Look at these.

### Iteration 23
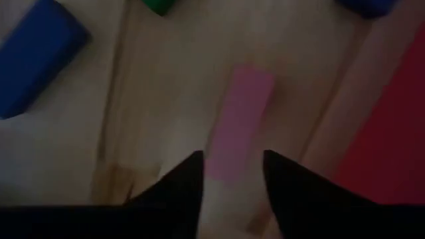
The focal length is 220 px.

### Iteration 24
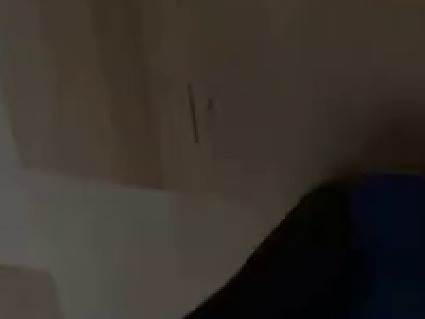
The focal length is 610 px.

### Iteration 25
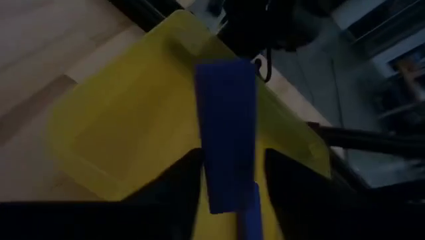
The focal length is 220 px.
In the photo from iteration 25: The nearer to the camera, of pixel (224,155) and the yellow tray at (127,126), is pixel (224,155).
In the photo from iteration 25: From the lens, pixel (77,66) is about 20.1cm away.
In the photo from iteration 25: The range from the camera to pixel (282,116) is 27.9cm.
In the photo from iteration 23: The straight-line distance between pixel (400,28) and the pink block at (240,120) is 10.0cm.
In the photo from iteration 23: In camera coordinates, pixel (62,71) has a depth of 12.5cm.
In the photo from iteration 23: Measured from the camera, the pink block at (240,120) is 13.0cm away.
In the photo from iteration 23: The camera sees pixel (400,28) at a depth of 11.6cm.
